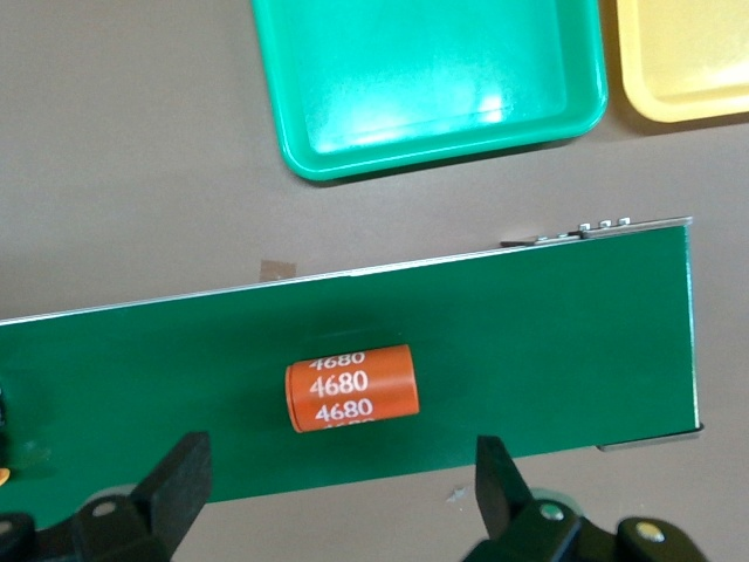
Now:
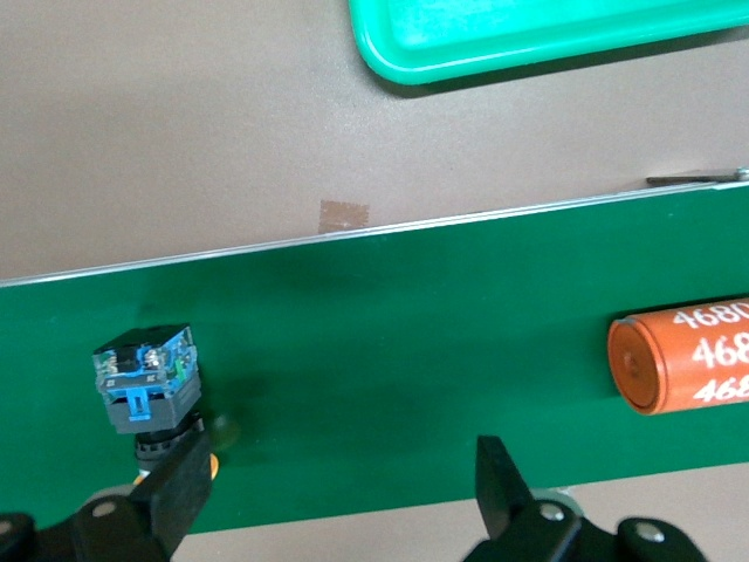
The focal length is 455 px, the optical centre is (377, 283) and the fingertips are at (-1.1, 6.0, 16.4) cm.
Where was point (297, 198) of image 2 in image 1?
[243, 258]
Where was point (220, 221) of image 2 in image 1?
[186, 275]
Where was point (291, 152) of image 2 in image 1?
[239, 226]
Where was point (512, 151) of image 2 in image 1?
[399, 223]
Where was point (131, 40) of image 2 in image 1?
[127, 150]
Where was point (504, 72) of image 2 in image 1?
[390, 170]
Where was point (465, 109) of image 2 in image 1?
[363, 195]
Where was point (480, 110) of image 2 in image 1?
[374, 195]
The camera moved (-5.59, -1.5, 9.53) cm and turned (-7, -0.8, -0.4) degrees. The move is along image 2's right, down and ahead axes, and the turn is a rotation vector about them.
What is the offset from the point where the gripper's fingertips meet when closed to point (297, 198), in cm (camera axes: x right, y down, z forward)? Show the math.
Match in image 1: (243, 258)
Lens distortion: small
Without the rotation = (243, 258) rotated by (7, 0.8, 0.4) degrees = (248, 201)
Disparity in x = 248 - 297 = -49 px
Pixels from centre = 248 - 377 = -129 px
Depth = (focal length * move right - pixels from centre * move ahead) / disparity = (455 * (-5.59) - (-129) * 9.53) / (-49) = (-2543.45 - (-1229.37)) / (-49) = -1314.08 / (-49) = 26.8 cm
Right of the camera = (x - centre x) * depth / focal length = (297 - 377) * 26.8 / 455 = -4.7 cm
Down from the camera = (y - centre y) * depth / focal length = (198 - 283) * 26.8 / 455 = -5.0 cm
From the fingertips = (right, down, depth) - fingertips = (-4.7, -5.0, 26.8) - (-1.1, 6.0, 16.4) = (-3.6, -11.0, 10.4) cm
Would closing now pinch that exact spot? no
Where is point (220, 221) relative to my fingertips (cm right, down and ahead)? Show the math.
Match in image 1: (186, 275)
Lens distortion: small
Without the rotation = (186, 275) rotated by (7, 0.8, 0.4) degrees = (192, 218)
Disparity in x = 192 - 220 = -28 px
Pixels from centre = 192 - 377 = -185 px
Depth = (focal length * move right - pixels from centre * move ahead) / disparity = (455 * (-5.59) - (-185) * 9.53) / (-28) = (-2543.45 - (-1763.05)) / (-28) = -780.4 / (-28) = 27.9 cm
Right of the camera = (x - centre x) * depth / focal length = (220 - 377) * 27.9 / 455 = -9.6 cm
Down from the camera = (y - centre y) * depth / focal length = (221 - 283) * 27.9 / 455 = -3.8 cm
From the fingertips = (right, down, depth) - fingertips = (-9.6, -3.8, 27.9) - (-1.1, 6.0, 16.4) = (-8.5, -9.8, 11.5) cm
Would closing now pinch that exact spot? no
